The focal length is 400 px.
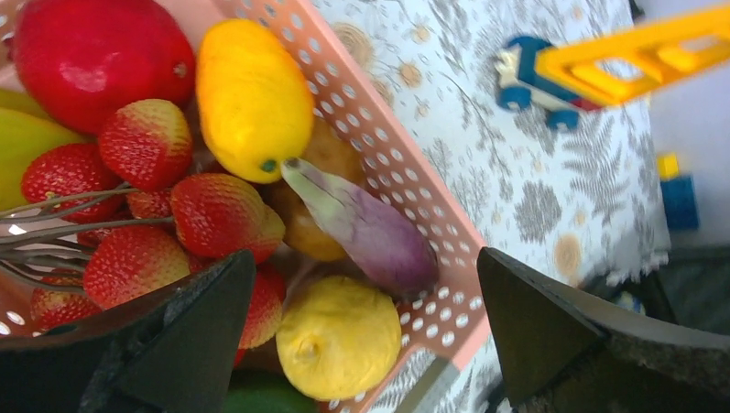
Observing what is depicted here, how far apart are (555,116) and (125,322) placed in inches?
15.27

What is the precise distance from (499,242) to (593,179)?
0.145 metres

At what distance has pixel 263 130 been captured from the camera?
0.161 metres

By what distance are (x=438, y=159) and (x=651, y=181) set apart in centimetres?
30.5

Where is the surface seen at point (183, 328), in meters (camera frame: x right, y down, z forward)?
(-0.043, 0.029, 0.093)

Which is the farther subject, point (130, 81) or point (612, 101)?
point (612, 101)

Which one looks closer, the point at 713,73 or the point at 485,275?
the point at 485,275

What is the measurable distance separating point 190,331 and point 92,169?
0.374 feet

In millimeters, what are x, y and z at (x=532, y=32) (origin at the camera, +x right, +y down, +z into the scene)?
(161, -167, 378)

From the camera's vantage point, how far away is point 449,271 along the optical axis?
281 mm

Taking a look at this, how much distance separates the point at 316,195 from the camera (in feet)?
0.551

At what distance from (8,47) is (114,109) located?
0.220ft

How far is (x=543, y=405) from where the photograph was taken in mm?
94

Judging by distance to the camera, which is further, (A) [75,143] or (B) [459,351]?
(B) [459,351]

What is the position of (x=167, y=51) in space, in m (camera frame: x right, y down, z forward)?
(-0.091, -0.071, 0.182)

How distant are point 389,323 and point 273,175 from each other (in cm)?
11.2

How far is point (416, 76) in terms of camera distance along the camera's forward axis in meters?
0.320

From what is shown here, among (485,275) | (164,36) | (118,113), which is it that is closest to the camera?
(485,275)

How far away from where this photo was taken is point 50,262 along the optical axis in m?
0.166

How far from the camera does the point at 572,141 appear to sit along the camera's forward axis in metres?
0.398

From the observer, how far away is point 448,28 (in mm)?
335

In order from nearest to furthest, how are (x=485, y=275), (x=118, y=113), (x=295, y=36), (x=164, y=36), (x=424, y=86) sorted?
(x=485, y=275) → (x=118, y=113) → (x=164, y=36) → (x=295, y=36) → (x=424, y=86)

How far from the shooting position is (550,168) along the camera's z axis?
38.4cm
